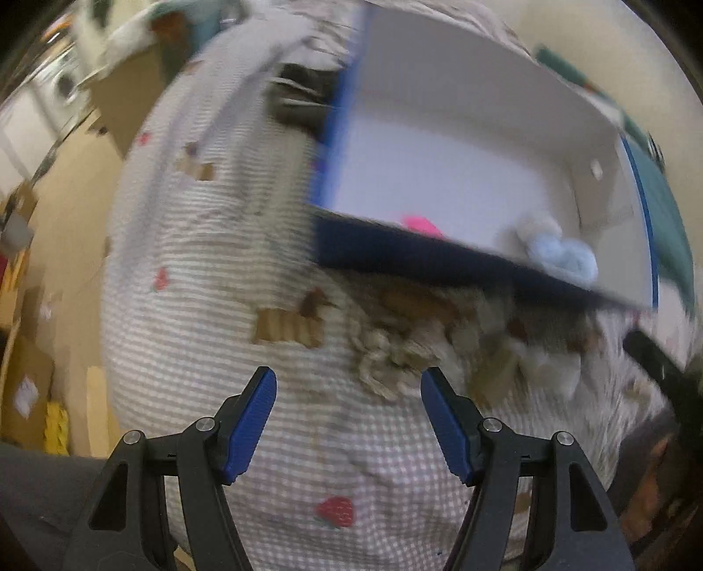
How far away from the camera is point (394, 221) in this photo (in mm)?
233

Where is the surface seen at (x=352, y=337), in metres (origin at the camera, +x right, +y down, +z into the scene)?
(0.003, 0.028, 0.192)

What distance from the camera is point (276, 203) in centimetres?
23.7

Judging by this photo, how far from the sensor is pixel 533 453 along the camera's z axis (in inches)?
2.17

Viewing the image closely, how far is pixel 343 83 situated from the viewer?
119 millimetres

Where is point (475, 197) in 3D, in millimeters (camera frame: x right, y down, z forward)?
(131, -104, 245)

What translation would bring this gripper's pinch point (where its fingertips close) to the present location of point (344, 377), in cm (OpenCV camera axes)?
(-0.3, 1.7, 4.4)

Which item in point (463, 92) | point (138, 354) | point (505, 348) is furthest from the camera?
point (463, 92)

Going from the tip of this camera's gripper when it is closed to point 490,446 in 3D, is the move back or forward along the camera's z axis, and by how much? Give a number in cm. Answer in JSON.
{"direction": "back", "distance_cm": 7.0}

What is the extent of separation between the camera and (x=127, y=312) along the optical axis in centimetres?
17.4

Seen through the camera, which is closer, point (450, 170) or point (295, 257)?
point (295, 257)

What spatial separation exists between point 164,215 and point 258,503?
0.259 metres

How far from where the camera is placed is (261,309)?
19.1cm

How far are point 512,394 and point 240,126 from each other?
0.397 m

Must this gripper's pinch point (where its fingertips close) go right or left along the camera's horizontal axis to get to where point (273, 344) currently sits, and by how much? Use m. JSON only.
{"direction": "left", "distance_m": 0.052}

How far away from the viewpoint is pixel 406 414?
174mm

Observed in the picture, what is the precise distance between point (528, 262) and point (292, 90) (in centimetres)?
33.9

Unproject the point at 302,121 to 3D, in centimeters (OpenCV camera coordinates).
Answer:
(-5.5, -21.0, 26.8)

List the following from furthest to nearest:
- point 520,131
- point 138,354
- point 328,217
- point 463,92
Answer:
point 520,131, point 463,92, point 138,354, point 328,217

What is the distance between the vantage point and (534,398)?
0.188 m

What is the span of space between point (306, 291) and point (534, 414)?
220 millimetres

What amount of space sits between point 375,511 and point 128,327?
231mm

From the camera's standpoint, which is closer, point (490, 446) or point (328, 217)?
point (490, 446)

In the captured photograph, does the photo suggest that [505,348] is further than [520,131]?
No

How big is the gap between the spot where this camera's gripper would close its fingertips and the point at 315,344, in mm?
56

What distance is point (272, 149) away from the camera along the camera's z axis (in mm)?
257

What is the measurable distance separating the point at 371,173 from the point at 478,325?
0.167 m
